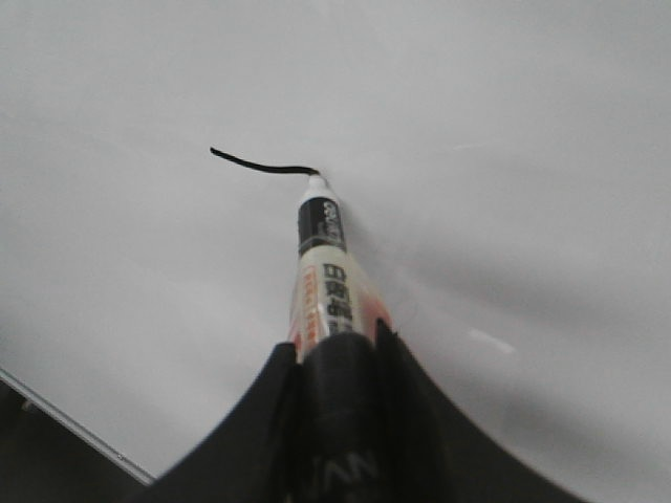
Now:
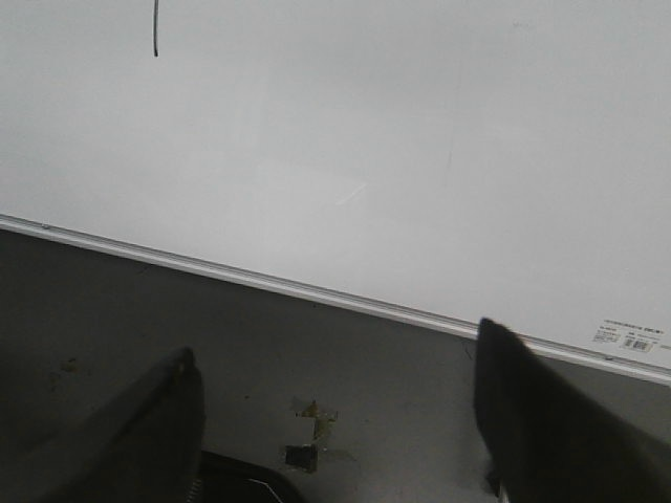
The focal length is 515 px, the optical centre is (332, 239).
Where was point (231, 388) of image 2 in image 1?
out of view
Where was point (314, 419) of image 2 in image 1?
out of view
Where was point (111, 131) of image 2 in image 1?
[192, 410]
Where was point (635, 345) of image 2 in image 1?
out of view
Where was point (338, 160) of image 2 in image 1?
out of view
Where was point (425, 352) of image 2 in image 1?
out of view
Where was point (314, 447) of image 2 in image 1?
out of view
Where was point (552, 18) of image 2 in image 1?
out of view
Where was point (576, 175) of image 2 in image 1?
out of view
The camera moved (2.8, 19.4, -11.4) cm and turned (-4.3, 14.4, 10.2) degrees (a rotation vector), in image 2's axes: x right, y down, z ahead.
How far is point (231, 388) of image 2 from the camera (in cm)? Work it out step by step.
Match in image 1: out of view, so can't triangulate
Estimated depth ~ 110.5 cm
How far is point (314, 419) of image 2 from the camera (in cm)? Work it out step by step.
Match in image 1: out of view, so can't triangulate
Estimated depth ~ 108.6 cm
